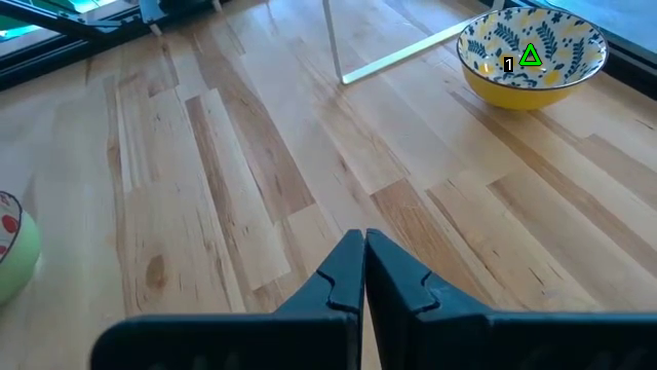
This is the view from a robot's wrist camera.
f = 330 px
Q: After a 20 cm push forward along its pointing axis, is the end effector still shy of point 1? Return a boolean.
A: True
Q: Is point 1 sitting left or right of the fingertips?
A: right
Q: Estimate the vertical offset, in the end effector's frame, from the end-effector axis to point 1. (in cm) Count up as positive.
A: 6.2
